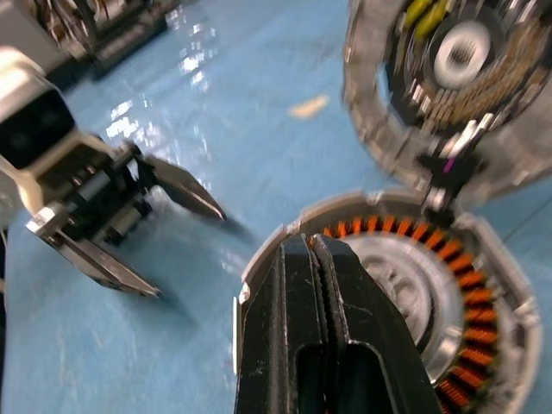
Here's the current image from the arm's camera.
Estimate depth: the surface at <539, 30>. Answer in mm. 86 millimetres
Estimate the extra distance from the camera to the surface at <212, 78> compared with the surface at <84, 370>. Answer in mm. 218 millimetres
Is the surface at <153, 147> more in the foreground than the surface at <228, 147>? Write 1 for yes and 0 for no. 0
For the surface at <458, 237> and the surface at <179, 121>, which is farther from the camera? the surface at <179, 121>
